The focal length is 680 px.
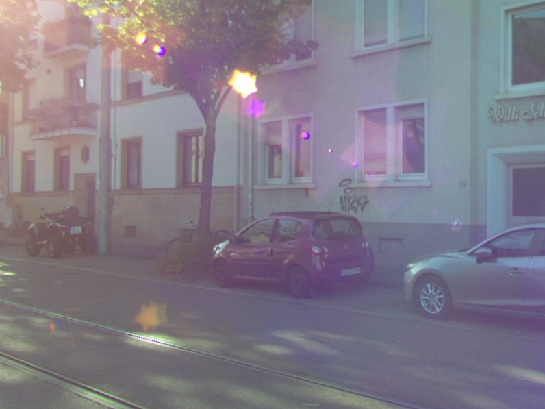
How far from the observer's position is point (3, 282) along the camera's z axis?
15301 mm

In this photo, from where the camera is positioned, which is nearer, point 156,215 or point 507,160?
point 507,160

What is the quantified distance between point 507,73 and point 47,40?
69.3 feet

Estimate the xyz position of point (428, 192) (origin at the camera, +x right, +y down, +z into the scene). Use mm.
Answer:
(3371, -244, 14409)

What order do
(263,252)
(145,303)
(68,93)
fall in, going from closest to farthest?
(145,303) → (263,252) → (68,93)

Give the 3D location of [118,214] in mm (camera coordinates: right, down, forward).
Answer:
(-5283, 333, 25590)

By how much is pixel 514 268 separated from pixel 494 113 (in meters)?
5.55

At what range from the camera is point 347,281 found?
1217cm

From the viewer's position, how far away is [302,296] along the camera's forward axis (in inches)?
476

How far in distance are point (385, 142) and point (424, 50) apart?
231 cm

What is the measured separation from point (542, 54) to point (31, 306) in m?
11.7

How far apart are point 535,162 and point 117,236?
54.5 feet

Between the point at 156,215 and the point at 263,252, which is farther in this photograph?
the point at 156,215

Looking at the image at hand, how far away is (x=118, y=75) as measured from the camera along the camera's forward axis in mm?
25777

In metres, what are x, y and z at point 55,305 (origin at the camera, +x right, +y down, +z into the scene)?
(-3.27, 1.51, 11.47)

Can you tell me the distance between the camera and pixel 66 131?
26974 millimetres

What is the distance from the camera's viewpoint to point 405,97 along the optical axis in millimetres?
14927

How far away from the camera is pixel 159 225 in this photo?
23.3 m

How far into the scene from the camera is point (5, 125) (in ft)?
123

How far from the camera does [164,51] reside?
1529cm

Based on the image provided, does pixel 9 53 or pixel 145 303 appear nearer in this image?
pixel 145 303

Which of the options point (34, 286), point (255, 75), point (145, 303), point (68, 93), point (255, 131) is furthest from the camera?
point (68, 93)

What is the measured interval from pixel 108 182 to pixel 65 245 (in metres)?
2.20
